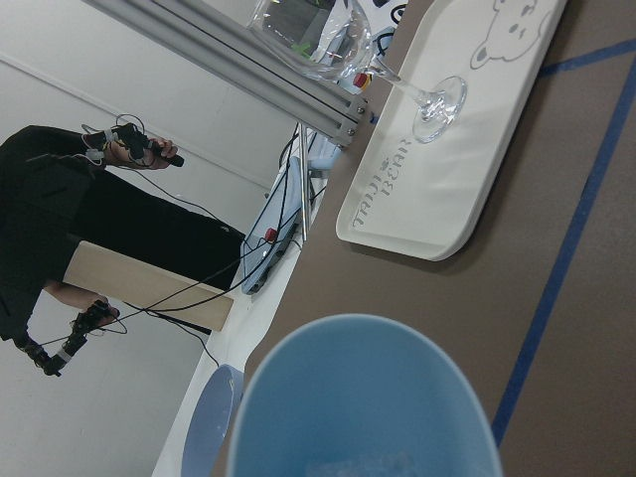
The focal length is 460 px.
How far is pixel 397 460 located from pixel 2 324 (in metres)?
1.11

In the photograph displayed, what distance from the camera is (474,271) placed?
1.070 feet

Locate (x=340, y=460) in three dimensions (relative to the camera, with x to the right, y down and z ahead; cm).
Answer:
(0.9, 8.7, 18.2)

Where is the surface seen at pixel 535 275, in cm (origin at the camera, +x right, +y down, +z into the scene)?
(13.1, 2.1, 27.9)

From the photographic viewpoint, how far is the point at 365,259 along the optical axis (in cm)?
46.7

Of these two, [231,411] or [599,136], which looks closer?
[599,136]

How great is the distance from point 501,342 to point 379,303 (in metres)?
0.14

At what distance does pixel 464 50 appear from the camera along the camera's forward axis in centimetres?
45.3

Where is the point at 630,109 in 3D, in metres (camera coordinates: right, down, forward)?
(0.180, -0.076, 0.266)

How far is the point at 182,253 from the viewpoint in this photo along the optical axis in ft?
4.85

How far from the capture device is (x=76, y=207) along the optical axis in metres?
1.04

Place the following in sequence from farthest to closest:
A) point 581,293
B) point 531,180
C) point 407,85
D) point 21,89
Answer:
1. point 21,89
2. point 407,85
3. point 531,180
4. point 581,293

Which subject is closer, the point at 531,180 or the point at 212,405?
the point at 531,180

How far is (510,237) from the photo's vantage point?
309 mm

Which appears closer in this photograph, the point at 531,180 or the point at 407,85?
the point at 531,180

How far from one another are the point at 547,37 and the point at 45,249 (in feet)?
3.44

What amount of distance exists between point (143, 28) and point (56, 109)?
1891 millimetres

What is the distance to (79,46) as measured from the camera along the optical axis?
207.8cm

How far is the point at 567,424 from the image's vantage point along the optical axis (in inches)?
8.96

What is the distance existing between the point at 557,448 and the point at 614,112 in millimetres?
195

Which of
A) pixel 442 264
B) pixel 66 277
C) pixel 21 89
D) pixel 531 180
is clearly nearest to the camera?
pixel 531 180

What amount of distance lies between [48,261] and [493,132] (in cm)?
100.7

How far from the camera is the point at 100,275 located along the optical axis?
3.540 ft
